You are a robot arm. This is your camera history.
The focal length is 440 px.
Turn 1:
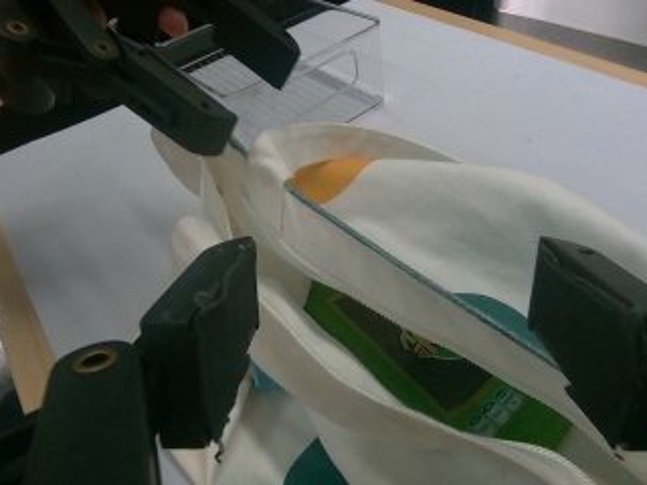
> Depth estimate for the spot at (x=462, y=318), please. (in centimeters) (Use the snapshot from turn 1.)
13.5 cm
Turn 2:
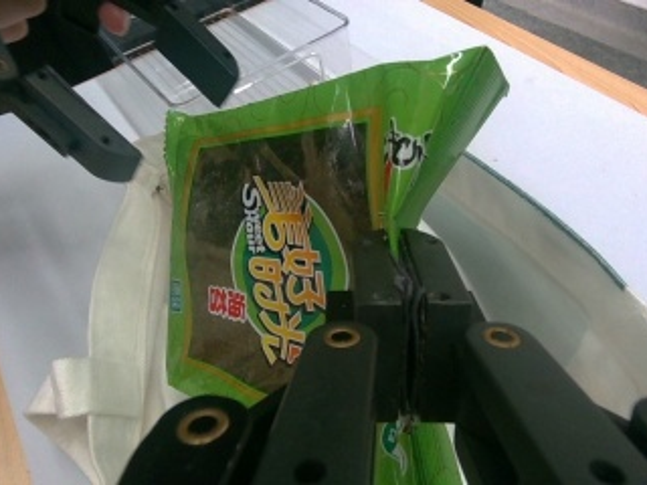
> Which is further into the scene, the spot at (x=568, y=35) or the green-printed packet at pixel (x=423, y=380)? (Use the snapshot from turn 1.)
The spot at (x=568, y=35)
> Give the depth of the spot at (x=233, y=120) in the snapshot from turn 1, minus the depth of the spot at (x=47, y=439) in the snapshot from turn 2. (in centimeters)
-10.5 cm
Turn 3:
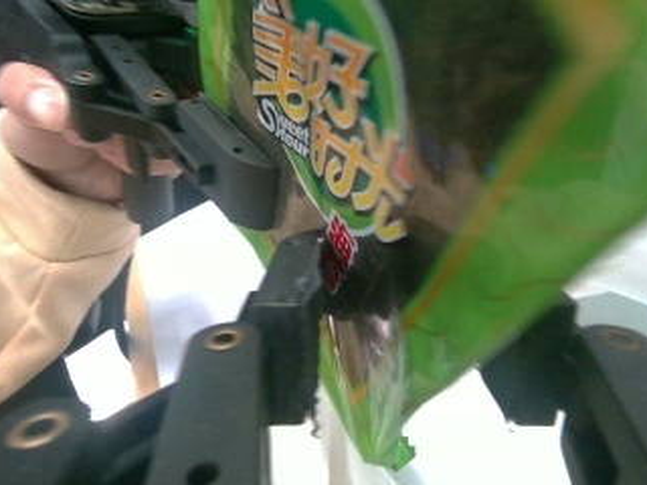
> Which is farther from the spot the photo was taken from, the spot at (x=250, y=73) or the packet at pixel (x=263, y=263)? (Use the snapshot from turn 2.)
The spot at (x=250, y=73)
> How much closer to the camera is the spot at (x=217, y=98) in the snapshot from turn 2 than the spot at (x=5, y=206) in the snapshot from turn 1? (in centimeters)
19.9 cm
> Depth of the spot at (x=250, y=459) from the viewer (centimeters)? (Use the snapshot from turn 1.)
21.8 cm
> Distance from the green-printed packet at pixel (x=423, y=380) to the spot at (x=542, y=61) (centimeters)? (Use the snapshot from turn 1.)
37.0 cm
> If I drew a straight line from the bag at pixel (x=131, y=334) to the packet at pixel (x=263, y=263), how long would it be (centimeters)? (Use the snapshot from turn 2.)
10.9 cm
